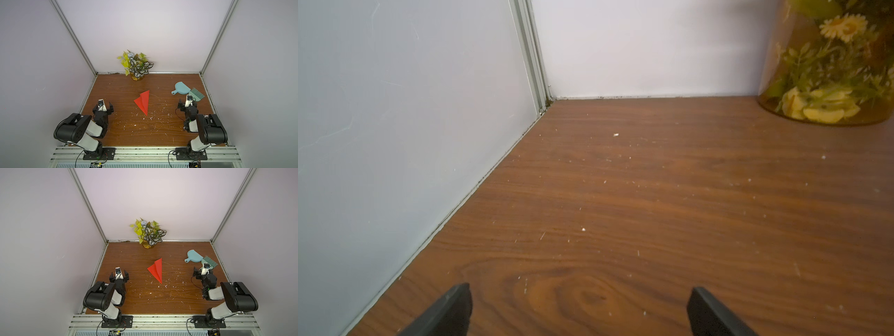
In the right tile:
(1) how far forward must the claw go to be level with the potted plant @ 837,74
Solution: 230 mm
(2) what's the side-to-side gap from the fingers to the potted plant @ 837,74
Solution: 315 mm to the right
